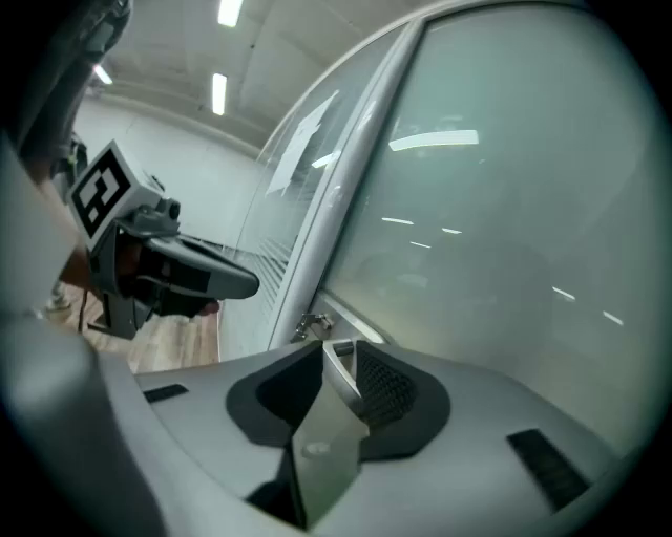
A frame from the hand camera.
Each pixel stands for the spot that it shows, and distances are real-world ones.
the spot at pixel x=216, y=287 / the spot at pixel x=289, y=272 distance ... 17.5 centimetres.
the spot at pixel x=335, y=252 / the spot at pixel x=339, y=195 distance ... 10.0 centimetres.
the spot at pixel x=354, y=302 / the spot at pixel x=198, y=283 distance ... 19.3 centimetres.
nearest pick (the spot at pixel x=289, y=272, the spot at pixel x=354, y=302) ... The spot at pixel x=354, y=302.
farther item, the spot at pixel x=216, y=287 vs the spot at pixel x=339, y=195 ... The spot at pixel x=339, y=195.
